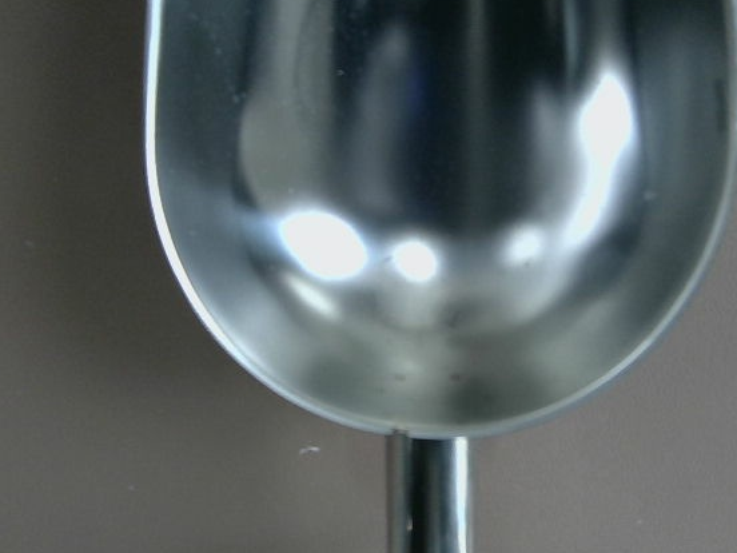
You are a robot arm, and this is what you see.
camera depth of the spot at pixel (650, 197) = 14 cm
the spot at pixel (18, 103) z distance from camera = 15 cm
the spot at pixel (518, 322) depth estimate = 14 cm
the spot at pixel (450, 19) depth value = 13 cm
